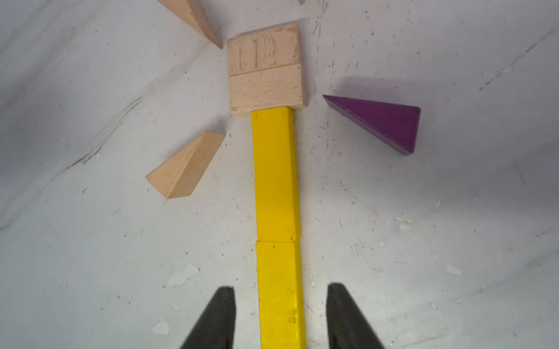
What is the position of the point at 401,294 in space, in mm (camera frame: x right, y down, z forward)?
(83, 75, 192)

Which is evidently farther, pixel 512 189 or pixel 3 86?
pixel 3 86

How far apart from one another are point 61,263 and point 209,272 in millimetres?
180

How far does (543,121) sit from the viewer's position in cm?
16.6

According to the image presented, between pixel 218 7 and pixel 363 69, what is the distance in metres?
0.14

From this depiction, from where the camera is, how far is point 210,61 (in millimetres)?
239

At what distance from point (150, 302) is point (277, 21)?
258mm

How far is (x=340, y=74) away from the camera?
0.669 ft

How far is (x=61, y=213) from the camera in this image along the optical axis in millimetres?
295

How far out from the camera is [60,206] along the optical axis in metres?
0.30

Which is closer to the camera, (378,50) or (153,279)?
(378,50)

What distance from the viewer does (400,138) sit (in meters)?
0.16

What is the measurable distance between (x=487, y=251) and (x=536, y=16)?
0.473ft

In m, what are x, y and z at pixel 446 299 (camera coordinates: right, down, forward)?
(0.108, 0.075, 0.185)

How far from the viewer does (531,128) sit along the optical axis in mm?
168

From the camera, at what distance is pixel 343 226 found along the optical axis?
0.20 metres

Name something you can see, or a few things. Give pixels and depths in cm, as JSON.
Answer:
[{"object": "pinwheel", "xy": [273, 160], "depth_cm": 20.8}]

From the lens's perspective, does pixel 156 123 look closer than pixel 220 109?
No
